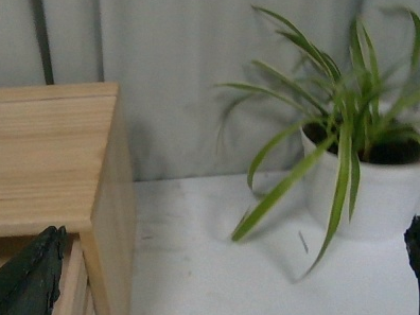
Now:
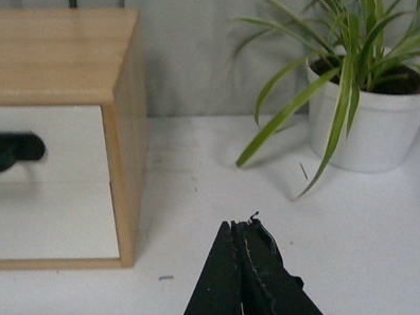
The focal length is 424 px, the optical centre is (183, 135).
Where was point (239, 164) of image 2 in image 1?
[234, 239]
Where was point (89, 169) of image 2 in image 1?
hidden
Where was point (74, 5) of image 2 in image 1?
[49, 75]
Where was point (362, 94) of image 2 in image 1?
[362, 167]
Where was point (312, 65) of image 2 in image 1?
[306, 129]
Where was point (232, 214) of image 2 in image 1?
[231, 304]
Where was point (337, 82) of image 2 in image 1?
[335, 152]
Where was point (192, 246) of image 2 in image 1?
out of view
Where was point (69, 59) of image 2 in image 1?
[42, 166]
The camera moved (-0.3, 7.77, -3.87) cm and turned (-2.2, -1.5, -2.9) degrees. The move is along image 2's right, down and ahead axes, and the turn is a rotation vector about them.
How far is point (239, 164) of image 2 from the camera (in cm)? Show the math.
Same point in image 1: (234, 239)
Lens distortion: small
With the camera's turn undone = (234, 239) rotated by (2.2, 1.5, 2.9) degrees = (240, 225)
Disparity in y = 225 − 164 = 61 px
Pixels from centre = 225 − 135 = 90 px
Depth = (focal length × move down − pixels from centre × move ahead) ÷ disparity = (424 × 7.77 − 90 × (-3.87)) ÷ 61 = (3294.48 − (-348.3)) ÷ 61 = 3642.78 ÷ 61 = 59.7 cm
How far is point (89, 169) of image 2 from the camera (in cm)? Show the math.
Same point in image 1: hidden, so can't triangulate
Depth by eye ≈ 37.3 cm
